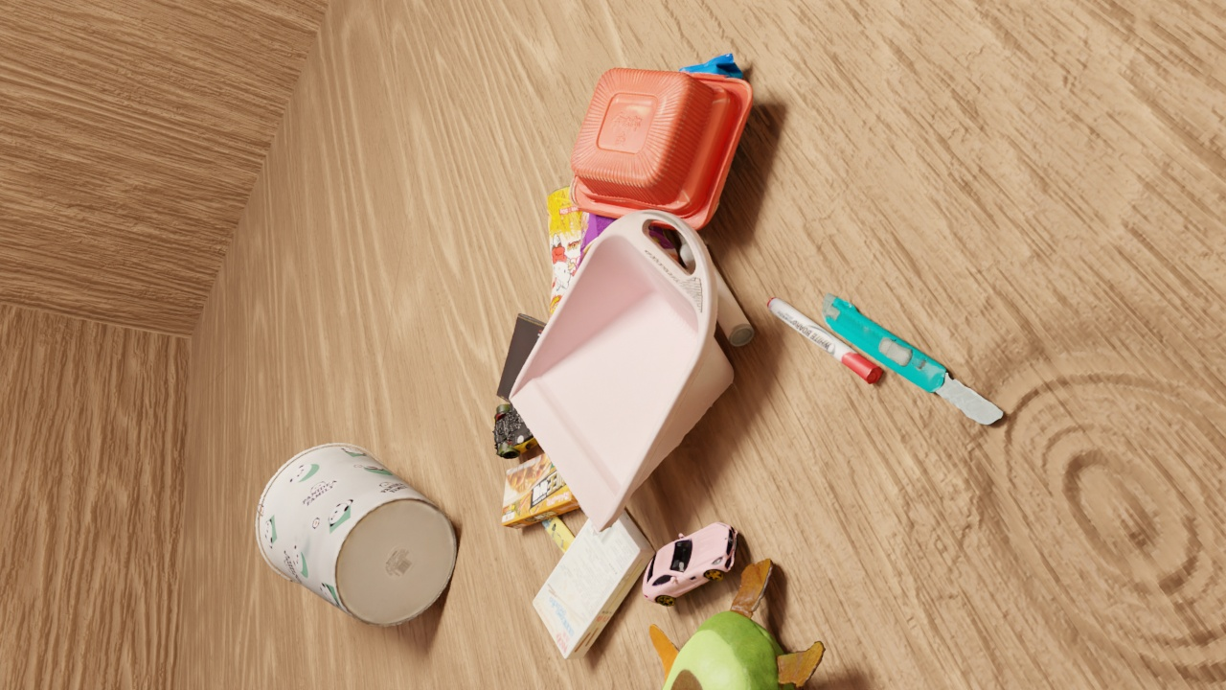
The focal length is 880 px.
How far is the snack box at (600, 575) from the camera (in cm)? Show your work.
Endpoints: (633, 520), (551, 638)
True span ≈ 15.6 cm
Span in the image = √((633 - 551)² + (638 - 520)²) = 144 px
Distance = focal length · true span / span in the image = 880 · 15.6 / 144 = 95.3 cm
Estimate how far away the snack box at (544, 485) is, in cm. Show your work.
Endpoints: (501, 524), (575, 497)
True span ≈ 9.6 cm
Span in the image = √((575 - 501)² + (524 - 497)²) = 79 px
Distance = focal length · true span / span in the image = 880 · 9.6 / 79 = 106.9 cm
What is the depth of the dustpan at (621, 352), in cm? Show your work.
Endpoints: (709, 255), (543, 451)
True span ≈ 25.6 cm
Span in the image = √((709 - 543)² + (451 - 255)²) = 257 px
Distance = focal length · true span / span in the image = 880 · 25.6 / 257 = 87.7 cm
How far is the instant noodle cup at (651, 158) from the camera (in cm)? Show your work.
Endpoints: (573, 147), (737, 146)
True span ≈ 16.7 cm
Span in the image = √((737 - 573)² + (147 - 146)²) = 164 px
Distance = focal length · true span / span in the image = 880 · 16.7 / 164 = 89.6 cm
